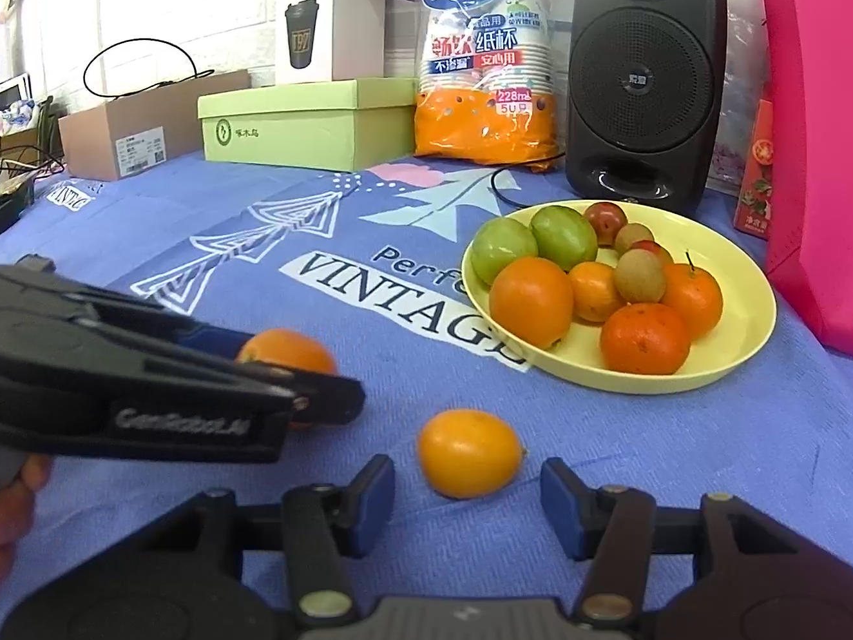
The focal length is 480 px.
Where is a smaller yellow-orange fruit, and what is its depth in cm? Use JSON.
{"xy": [468, 462], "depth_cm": 15.4}
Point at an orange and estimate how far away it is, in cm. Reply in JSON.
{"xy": [288, 352], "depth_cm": 17.3}
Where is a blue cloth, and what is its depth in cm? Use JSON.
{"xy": [718, 452], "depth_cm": 17.7}
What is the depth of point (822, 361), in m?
0.20
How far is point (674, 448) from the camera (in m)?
0.18
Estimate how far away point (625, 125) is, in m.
0.33
